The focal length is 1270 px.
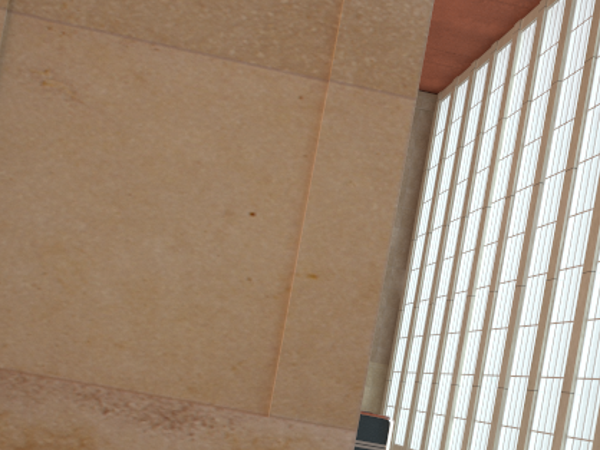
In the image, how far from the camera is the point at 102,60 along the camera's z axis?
304 inches

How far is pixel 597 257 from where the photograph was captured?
117 feet

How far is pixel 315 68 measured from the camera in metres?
7.88

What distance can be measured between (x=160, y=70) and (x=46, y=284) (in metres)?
1.44

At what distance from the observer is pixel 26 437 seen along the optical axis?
7.40 m

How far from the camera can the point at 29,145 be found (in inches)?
300

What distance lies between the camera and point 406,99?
7897 mm

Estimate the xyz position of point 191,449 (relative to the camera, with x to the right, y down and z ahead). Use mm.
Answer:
(-648, 1337, 7506)

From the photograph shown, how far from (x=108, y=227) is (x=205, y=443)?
55.5 inches

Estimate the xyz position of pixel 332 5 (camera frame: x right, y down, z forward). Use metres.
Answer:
(0.20, -1.33, 7.93)

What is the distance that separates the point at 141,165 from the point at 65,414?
1545mm

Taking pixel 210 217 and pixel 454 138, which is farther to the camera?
pixel 454 138

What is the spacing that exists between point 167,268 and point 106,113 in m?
0.98

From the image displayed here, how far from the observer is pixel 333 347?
768 centimetres

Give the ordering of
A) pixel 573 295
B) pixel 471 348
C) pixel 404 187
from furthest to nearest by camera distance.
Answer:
1. pixel 404 187
2. pixel 471 348
3. pixel 573 295

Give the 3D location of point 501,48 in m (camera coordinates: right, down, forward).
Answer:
(8.21, -7.14, 52.54)

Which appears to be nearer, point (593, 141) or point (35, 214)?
point (35, 214)

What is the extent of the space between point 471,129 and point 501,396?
16.7m

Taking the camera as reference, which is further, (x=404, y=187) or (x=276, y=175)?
(x=404, y=187)

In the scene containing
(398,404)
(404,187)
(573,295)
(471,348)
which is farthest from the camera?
(404,187)

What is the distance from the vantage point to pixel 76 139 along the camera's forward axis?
25.1 feet

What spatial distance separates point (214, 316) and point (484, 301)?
4034 cm

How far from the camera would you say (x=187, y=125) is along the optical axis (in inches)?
305
